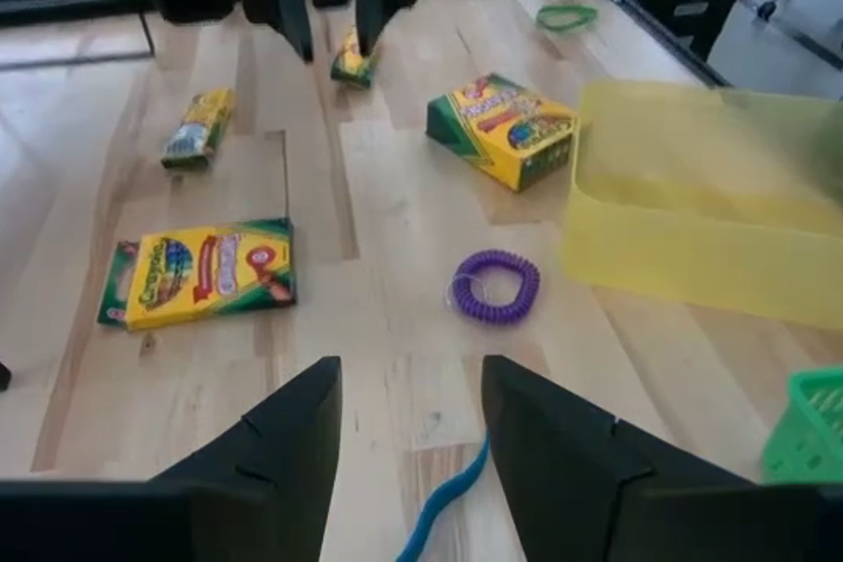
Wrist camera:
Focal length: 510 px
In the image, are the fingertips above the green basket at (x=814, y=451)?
Yes.
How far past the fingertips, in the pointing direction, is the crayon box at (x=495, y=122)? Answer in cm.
28.9 cm forward.
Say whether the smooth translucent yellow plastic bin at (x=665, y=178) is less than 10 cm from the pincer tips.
no
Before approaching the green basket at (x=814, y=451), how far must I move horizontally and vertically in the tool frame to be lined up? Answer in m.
It's 0.155 m to the right and 0.066 m down.
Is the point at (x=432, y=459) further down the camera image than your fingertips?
Yes.
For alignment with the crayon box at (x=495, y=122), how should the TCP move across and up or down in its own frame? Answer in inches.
The alignment correction needed for the crayon box at (x=495, y=122) in the gripper frame is 3.2 in to the right and 1.6 in up.
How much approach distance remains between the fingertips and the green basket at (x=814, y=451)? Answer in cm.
Around 5.8 cm to go.
